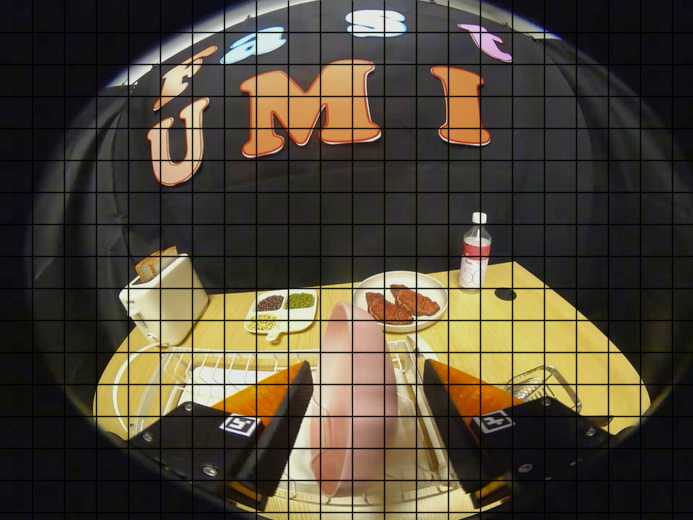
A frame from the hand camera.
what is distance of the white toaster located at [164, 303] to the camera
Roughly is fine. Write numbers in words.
Fourteen inches
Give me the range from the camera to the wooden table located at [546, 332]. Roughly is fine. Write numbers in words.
Eleven inches
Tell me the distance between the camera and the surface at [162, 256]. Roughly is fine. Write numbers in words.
Sixteen inches
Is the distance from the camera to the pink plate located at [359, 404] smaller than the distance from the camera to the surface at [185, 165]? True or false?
True
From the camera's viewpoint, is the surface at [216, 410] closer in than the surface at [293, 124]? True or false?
True
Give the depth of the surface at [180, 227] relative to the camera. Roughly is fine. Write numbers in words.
Twenty-four inches
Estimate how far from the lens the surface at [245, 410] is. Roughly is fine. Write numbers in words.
Three inches
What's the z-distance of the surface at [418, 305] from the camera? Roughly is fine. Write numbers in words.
Seventeen inches
